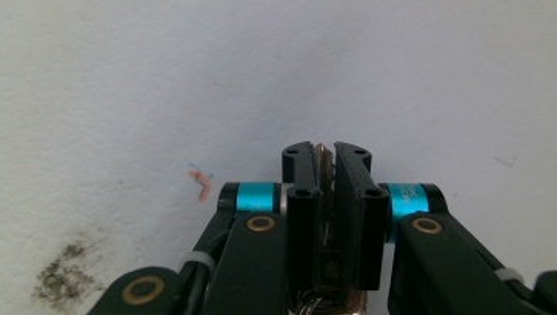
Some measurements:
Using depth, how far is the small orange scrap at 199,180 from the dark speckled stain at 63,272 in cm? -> About 5.6 centimeters.
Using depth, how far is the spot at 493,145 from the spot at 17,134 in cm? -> About 16.8 centimeters.
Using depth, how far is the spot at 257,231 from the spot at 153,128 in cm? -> About 6.9 centimeters.
